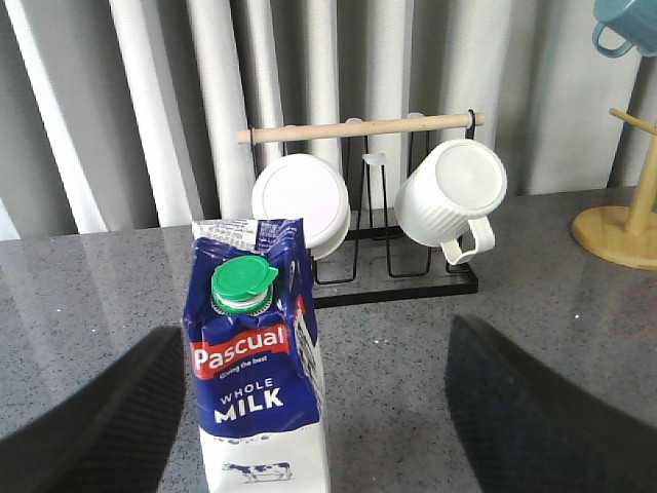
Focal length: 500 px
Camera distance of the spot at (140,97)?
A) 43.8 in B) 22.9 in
B
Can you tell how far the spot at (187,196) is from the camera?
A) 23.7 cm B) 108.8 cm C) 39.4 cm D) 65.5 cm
D
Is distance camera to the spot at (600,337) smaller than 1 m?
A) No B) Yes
B
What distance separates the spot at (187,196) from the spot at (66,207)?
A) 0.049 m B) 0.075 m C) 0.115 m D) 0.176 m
D
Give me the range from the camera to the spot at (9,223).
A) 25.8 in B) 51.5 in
A
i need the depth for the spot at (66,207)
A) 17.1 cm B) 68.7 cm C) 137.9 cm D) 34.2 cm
B
